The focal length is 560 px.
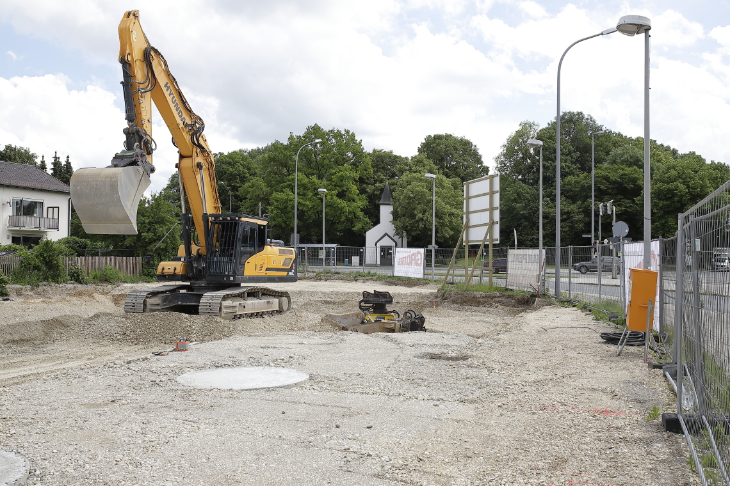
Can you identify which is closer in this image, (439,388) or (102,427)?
(102,427)

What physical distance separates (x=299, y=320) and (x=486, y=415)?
11.4 m

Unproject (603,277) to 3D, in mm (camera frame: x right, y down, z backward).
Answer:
(6348, 912, -14984)

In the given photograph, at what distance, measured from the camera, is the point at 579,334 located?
12.1 meters

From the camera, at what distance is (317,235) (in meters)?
60.0

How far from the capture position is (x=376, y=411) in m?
6.32

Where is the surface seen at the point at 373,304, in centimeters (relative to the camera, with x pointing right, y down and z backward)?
(21, 157, -1448)

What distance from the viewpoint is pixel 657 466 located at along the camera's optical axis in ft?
15.3

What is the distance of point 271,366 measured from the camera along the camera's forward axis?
8.84 m

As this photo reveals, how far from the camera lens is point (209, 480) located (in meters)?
4.32

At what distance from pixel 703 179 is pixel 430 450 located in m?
55.3

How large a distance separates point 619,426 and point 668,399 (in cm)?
139

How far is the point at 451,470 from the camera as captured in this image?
459 cm

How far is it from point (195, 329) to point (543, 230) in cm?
5294

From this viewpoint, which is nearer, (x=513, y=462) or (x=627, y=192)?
(x=513, y=462)

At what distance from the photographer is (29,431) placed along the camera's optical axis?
5.39 metres

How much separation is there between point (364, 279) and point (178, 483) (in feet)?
98.0

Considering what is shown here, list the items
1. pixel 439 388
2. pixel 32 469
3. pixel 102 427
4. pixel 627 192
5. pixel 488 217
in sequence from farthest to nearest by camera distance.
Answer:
1. pixel 627 192
2. pixel 488 217
3. pixel 439 388
4. pixel 102 427
5. pixel 32 469

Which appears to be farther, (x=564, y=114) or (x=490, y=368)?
(x=564, y=114)

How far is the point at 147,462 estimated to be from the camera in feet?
15.3

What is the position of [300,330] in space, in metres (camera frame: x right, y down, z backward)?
(-1.65, 2.26, -14.46)

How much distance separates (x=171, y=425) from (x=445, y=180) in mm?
54404

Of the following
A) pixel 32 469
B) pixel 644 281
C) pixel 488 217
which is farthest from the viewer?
pixel 488 217
